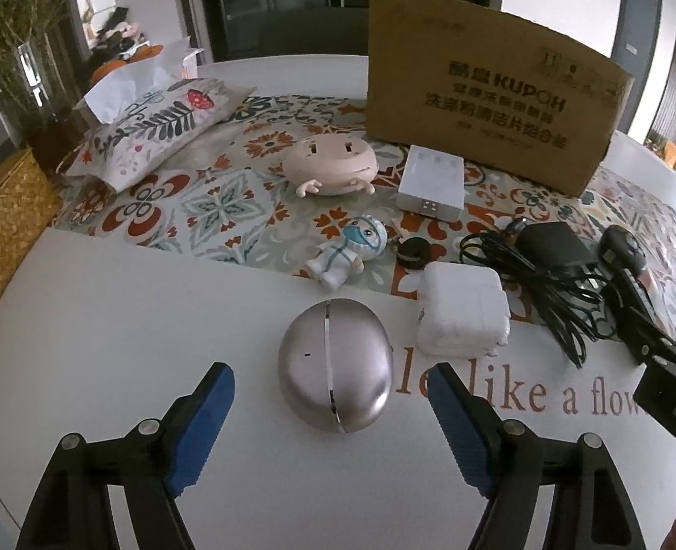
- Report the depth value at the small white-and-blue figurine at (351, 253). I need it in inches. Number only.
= 6.7
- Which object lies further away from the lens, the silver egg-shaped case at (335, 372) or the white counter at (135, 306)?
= white counter
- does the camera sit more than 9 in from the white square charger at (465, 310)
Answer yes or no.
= No.
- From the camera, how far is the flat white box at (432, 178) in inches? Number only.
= 8.4
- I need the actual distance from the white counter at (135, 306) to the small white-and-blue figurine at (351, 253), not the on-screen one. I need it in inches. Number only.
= 5.8
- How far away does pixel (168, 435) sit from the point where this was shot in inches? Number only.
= 2.5
